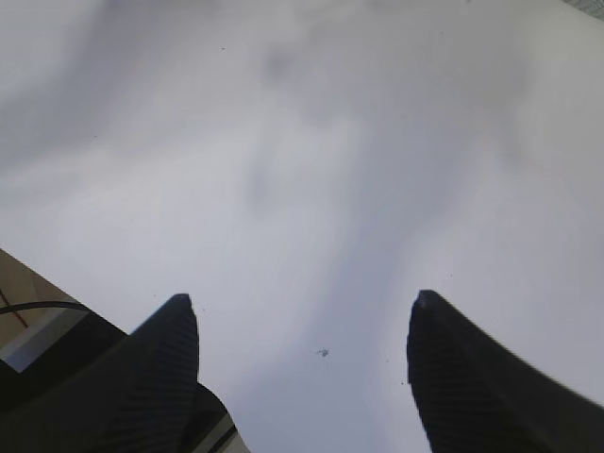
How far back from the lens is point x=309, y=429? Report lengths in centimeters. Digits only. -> 33.3
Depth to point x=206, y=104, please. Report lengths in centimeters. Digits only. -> 33.5
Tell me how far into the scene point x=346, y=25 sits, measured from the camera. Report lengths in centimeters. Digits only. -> 31.3
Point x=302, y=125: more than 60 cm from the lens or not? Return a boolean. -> False
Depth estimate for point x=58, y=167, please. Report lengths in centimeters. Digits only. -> 36.3
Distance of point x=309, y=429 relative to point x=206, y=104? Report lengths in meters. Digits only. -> 0.245
